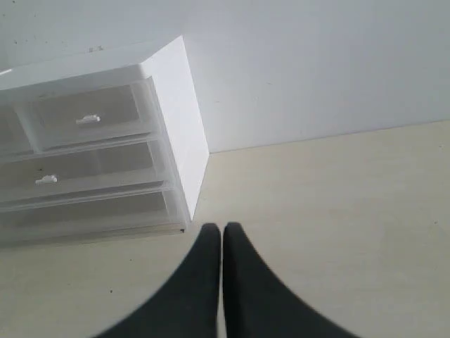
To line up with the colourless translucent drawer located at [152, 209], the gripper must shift left.
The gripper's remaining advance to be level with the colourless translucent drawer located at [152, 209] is 34 centimeters.
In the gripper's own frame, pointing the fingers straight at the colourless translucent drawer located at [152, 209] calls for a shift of 10 centimeters to the left and 17 centimeters down.
